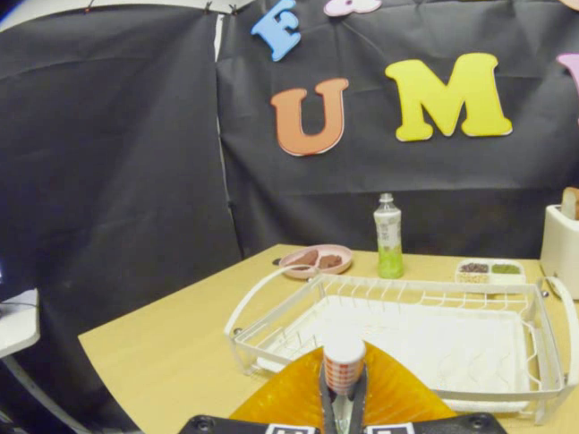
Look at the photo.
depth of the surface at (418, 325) 39.0 cm
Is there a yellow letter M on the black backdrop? Yes, there is.
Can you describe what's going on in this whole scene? A gripper with orange fingers is holding a small white and red patterned object over a light wooden table. On the table are a white wire rack, a clear bottle with green at the bottom, a pink plate with brown items on it, and a small divided tray. Behind it all hangs a black backdrop decorated with colourful letters.
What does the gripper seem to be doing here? It seems to be moving a small white and red patterned object near the white rack.
